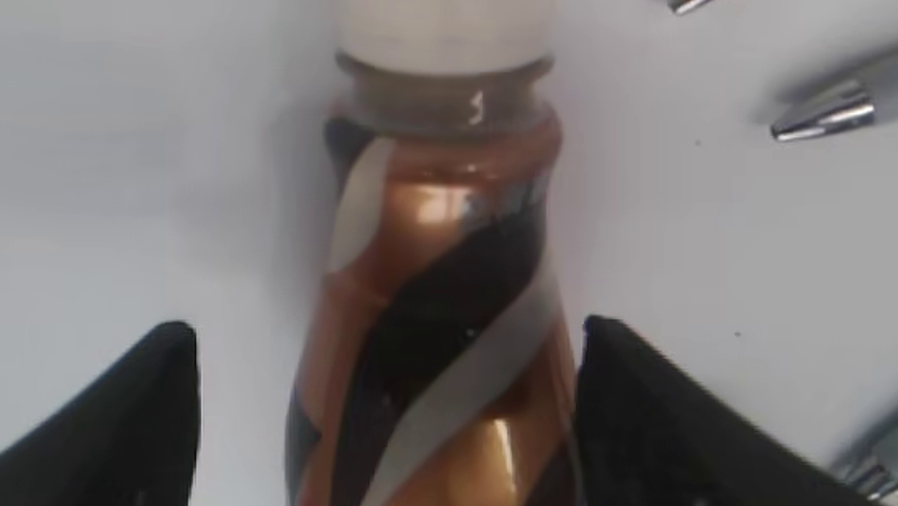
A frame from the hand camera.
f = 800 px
Tell me the distance from the viewpoint to the coffee bottle seen at <432, 341>. Use inches. Round it.
5
